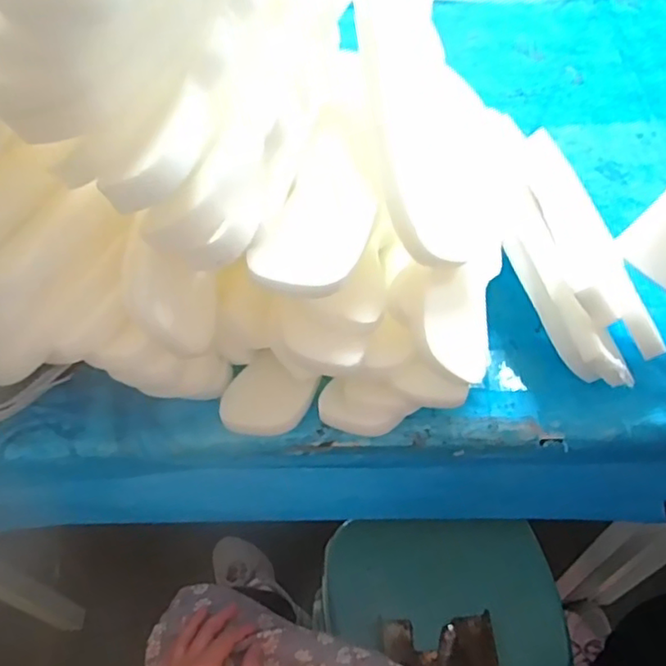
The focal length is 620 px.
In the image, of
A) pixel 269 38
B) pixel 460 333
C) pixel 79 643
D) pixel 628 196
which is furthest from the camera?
pixel 79 643

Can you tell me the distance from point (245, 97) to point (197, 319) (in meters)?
0.148

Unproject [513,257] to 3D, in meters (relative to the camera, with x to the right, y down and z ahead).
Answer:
(0.160, -0.064, 0.551)

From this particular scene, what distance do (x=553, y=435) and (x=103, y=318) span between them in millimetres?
372

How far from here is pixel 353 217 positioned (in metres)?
0.436

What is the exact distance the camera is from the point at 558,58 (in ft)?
2.786

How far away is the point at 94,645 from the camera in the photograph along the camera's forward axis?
3.903 ft

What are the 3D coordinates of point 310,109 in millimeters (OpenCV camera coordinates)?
(-15, -157, 471)

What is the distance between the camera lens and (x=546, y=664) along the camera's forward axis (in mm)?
709

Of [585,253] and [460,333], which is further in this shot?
[585,253]

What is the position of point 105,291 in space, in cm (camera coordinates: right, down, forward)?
(-15.6, -2.6, 44.3)

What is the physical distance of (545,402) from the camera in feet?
1.741

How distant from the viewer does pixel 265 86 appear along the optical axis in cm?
41.3

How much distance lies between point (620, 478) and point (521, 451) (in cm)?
15.5

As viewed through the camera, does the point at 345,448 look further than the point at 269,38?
Yes

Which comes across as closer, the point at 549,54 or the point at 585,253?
the point at 585,253

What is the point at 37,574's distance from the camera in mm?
1157

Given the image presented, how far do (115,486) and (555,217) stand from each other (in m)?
0.495

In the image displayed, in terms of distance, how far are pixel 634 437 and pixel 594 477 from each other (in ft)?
0.372

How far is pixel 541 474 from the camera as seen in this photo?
61.2cm

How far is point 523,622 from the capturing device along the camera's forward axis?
0.732 meters

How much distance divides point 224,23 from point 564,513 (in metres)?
0.596

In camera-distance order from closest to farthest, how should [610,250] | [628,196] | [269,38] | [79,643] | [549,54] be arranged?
1. [269,38]
2. [610,250]
3. [628,196]
4. [549,54]
5. [79,643]
